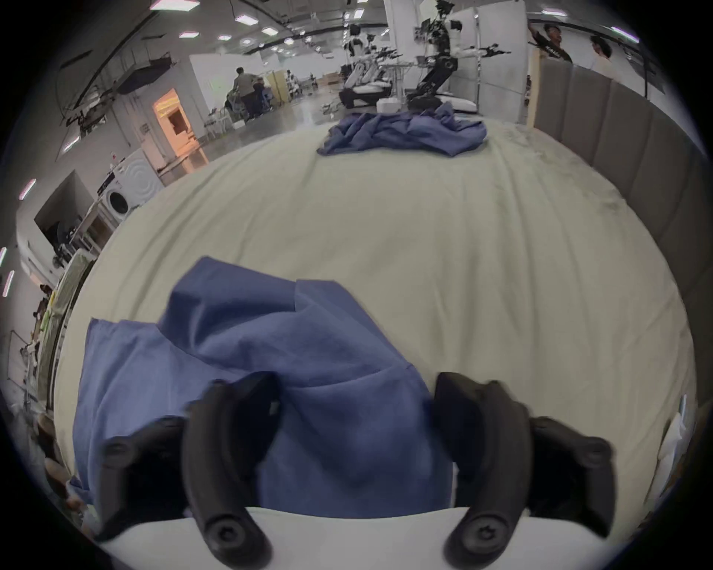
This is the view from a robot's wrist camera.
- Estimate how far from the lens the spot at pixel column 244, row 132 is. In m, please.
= 3.157
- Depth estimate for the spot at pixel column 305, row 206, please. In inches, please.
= 9.9
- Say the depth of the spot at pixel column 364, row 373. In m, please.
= 0.154
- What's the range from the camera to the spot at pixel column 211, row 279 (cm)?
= 18.6
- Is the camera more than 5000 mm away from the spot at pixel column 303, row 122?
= No.
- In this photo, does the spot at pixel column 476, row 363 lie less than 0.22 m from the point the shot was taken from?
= Yes.
